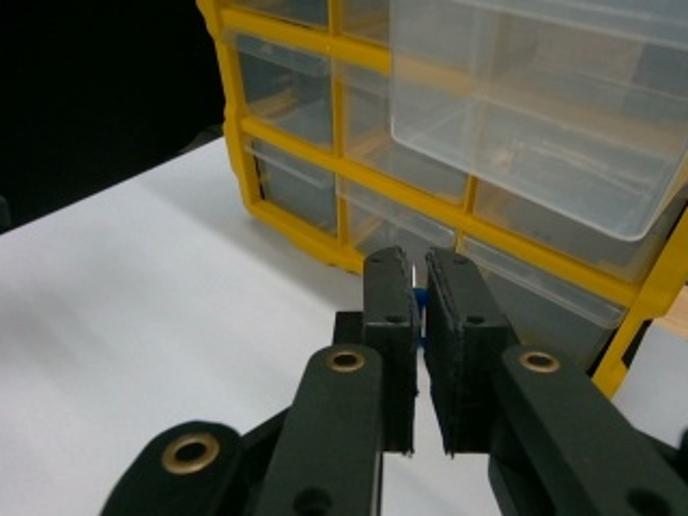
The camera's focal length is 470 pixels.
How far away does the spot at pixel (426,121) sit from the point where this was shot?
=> approximately 7.6in
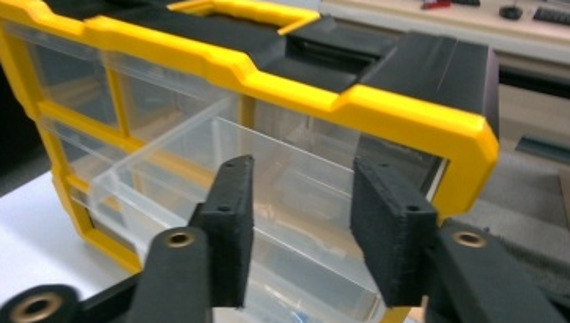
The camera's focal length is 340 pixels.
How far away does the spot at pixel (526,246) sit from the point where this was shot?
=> approximately 52.7in
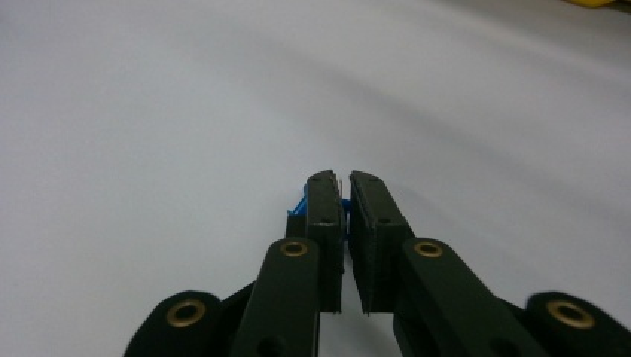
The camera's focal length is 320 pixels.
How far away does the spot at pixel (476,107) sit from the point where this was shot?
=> approximately 5.5in
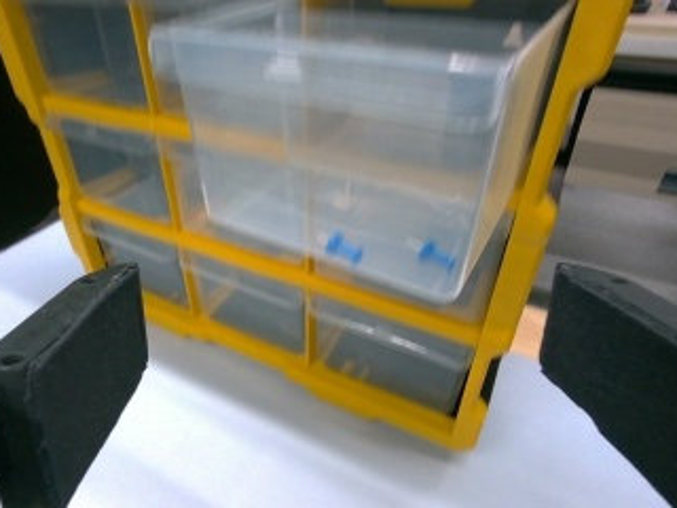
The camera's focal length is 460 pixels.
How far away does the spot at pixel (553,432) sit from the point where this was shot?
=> approximately 14.3in
